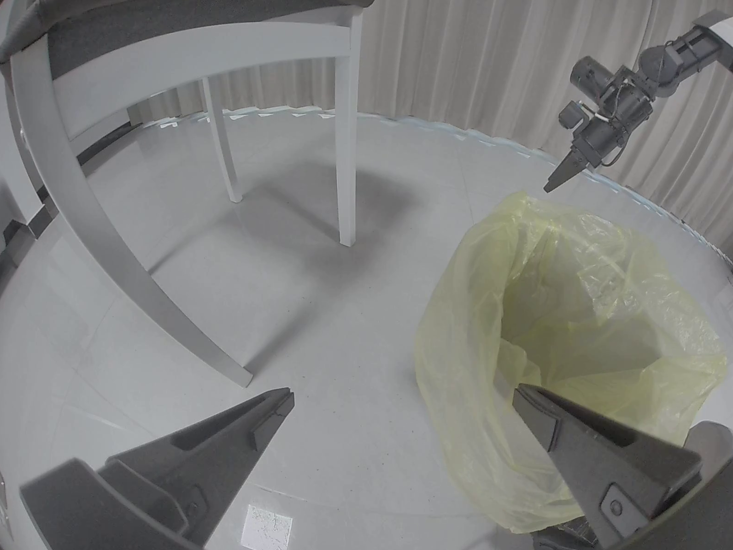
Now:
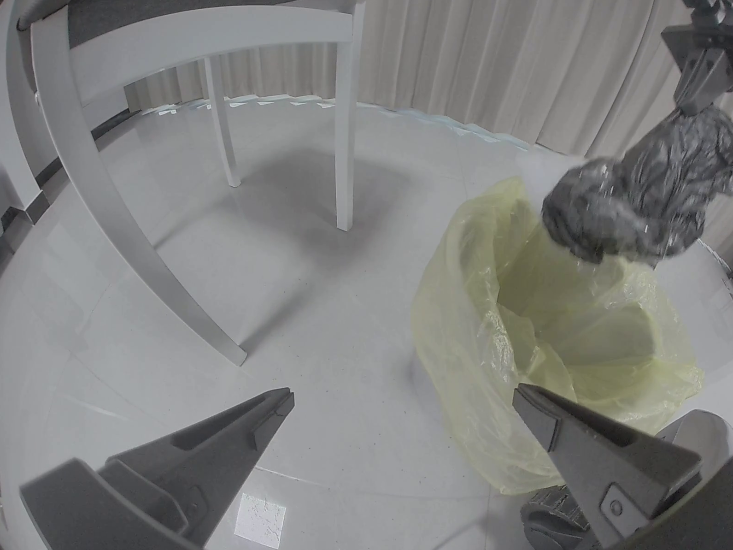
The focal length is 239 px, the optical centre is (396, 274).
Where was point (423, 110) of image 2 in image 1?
[423, 119]
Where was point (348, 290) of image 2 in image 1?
[353, 308]
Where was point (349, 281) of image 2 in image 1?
[353, 298]
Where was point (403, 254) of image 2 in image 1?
[408, 269]
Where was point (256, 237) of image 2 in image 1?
[259, 254]
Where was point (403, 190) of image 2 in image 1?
[406, 202]
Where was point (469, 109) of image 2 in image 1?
[469, 114]
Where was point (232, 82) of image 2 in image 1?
[232, 94]
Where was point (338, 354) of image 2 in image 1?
[344, 374]
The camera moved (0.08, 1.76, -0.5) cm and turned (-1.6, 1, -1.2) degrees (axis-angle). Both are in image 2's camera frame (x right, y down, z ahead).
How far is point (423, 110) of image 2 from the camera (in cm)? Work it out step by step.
Match in image 1: (423, 119)
Lens distortion: too large to triangulate
Estimated depth ≈ 115.6 cm
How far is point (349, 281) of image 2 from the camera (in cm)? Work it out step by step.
Match in image 1: (353, 298)
Lens distortion: small
With the camera's turn undone = (353, 298) rotated by (1.6, -1, 1.2) degrees = (348, 290)
Parallax in y = 290 - 281 = 9 px, too small to triangulate
Estimated depth ≈ 43.4 cm
